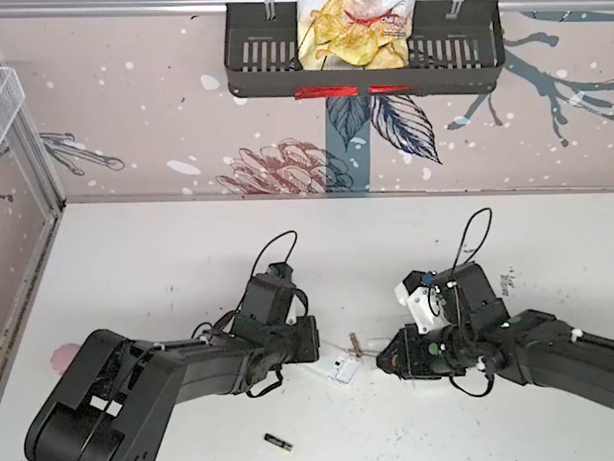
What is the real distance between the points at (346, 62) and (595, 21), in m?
0.44
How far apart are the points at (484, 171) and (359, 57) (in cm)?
46.0
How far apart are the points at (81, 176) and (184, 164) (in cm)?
20.8
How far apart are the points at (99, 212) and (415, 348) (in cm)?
74.0
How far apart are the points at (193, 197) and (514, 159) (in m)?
0.64
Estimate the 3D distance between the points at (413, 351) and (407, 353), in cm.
1.4
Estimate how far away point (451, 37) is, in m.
0.97
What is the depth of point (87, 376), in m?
0.54
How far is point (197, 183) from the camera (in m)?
1.26
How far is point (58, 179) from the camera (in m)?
1.25
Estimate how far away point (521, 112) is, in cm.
114.9
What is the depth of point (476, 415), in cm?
93.9
